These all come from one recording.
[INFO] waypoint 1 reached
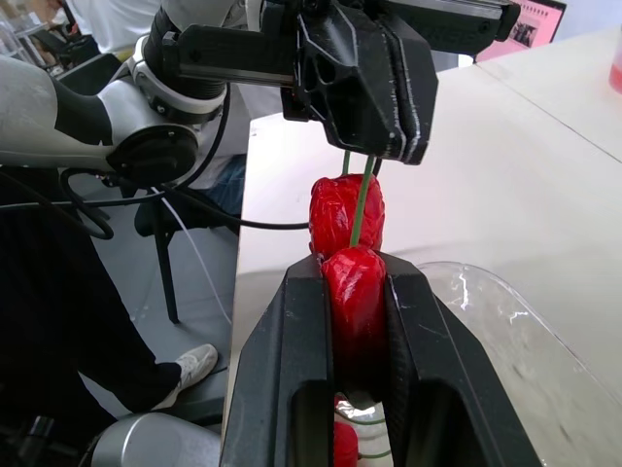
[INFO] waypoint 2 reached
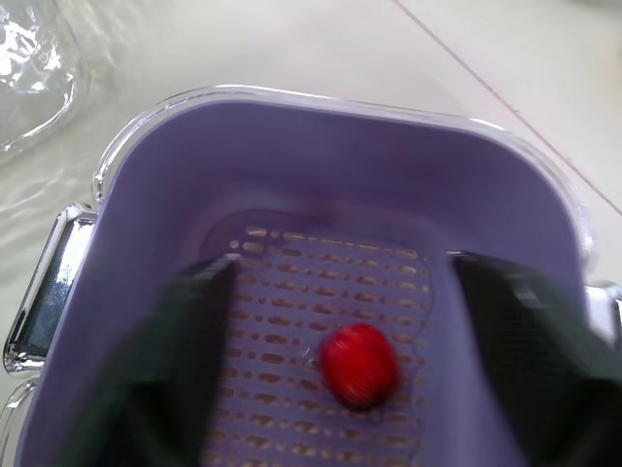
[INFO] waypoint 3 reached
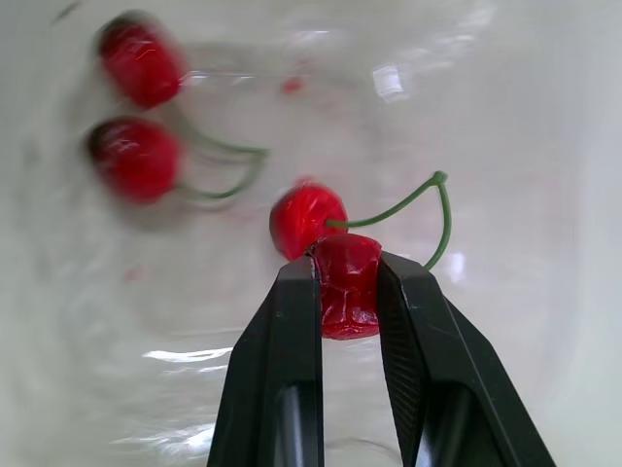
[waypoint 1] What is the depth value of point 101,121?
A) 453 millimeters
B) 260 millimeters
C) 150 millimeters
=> B)
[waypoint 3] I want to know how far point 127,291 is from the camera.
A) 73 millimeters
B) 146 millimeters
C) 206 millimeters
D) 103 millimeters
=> B)
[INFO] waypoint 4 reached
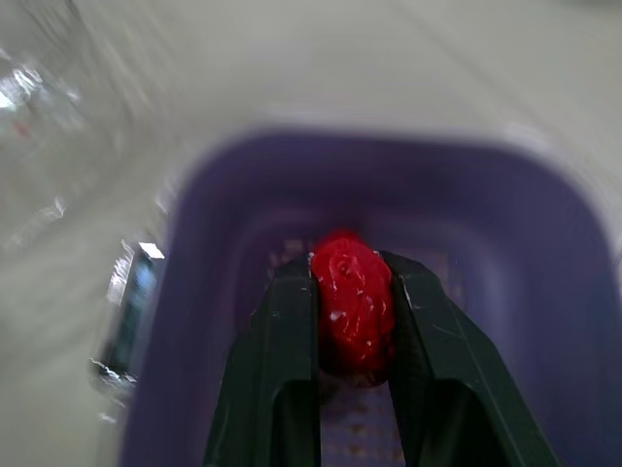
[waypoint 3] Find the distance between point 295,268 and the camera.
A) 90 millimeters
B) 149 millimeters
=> A)
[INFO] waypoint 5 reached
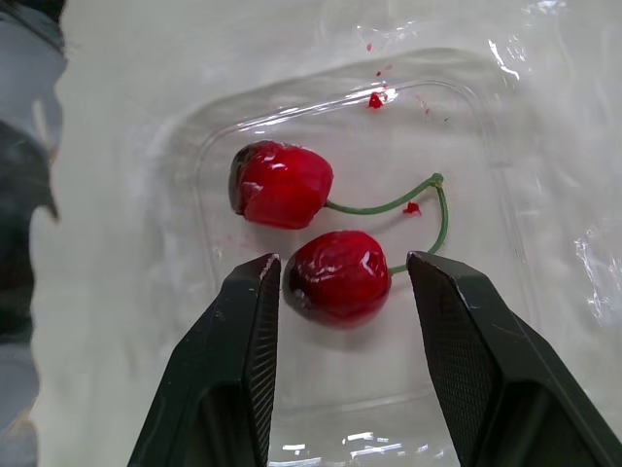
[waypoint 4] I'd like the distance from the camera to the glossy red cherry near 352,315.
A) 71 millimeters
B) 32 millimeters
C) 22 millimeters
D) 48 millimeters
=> A)
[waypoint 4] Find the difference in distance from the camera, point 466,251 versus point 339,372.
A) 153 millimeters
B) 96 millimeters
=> B)
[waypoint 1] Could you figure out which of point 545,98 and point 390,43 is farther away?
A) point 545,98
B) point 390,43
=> A)
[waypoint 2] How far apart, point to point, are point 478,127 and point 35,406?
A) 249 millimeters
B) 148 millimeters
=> B)
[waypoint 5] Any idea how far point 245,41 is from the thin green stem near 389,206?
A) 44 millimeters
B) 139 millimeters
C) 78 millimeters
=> C)
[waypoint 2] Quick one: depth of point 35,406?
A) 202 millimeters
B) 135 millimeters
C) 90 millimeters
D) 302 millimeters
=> C)
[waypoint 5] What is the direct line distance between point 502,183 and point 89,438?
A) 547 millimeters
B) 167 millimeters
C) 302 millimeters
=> B)
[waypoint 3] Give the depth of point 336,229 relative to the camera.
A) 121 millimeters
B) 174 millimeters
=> A)
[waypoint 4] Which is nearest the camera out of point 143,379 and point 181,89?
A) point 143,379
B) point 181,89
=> A)
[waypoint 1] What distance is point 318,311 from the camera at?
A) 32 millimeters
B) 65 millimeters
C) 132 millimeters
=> B)
